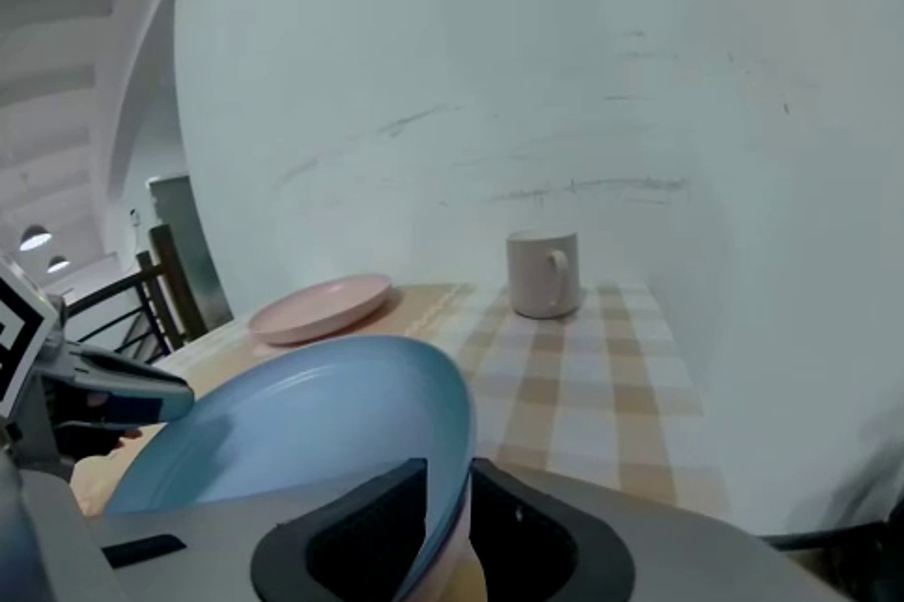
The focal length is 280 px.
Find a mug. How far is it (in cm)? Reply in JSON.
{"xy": [542, 258], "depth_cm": 28.2}
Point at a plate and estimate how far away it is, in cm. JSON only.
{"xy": [314, 309], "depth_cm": 51.3}
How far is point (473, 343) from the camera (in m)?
0.294
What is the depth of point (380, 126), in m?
0.430
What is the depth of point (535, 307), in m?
0.311
